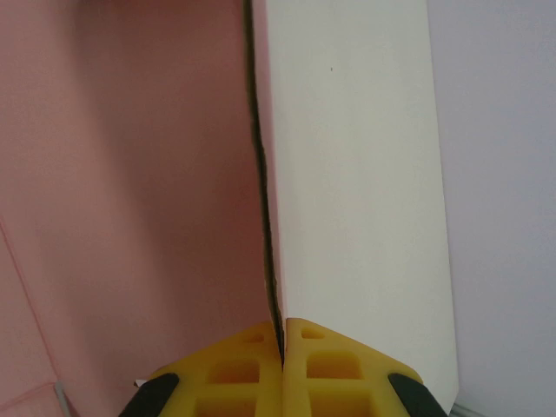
Question: Give an estimate of the distance between the spot at pixel <56, 317> and the paper box at <130, 174>.
Answer: Around 2.7 inches.

Question: What's the range from the camera to the paper box at <130, 174>?
Answer: Around 6.2 inches.

Question: distance from the spot at pixel <294, 45> to the spot at pixel <201, 307>?
Answer: Around 7.3 inches.

Question: How far from the camera would you say the spot at pixel <201, 307> is?
Answer: Around 7.4 inches.

Question: Distance of the spot at pixel <456, 335> relative to the spot at pixel <419, 325>?
Answer: Around 6.0 inches.

